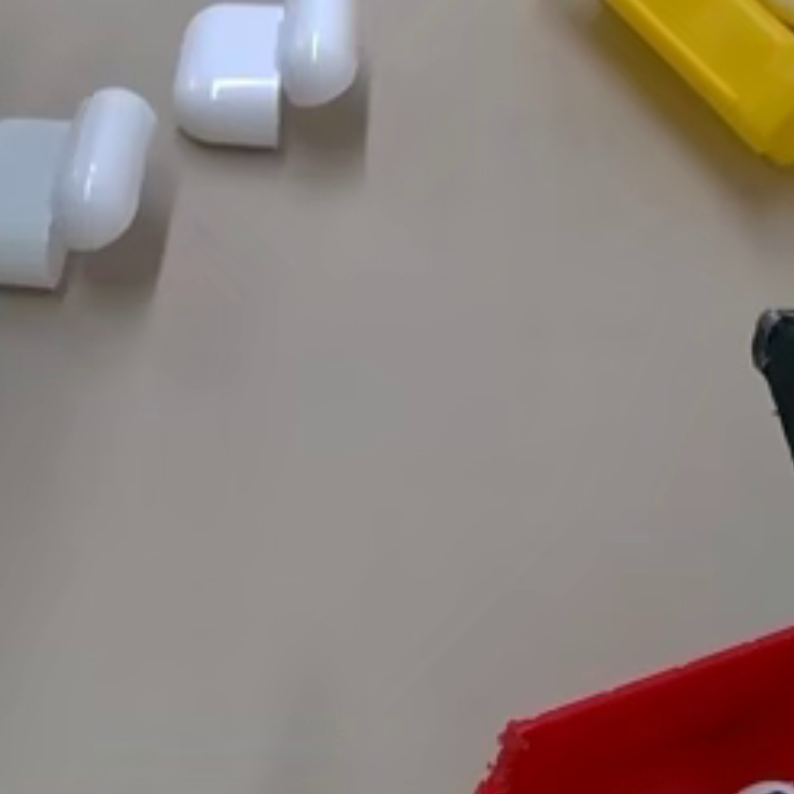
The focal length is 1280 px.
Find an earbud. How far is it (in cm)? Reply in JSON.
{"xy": [246, 56], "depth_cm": 33.9}
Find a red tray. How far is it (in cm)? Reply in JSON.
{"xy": [582, 776], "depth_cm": 21.6}
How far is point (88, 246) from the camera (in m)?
0.298
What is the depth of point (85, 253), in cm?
31.9
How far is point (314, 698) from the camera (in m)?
0.237
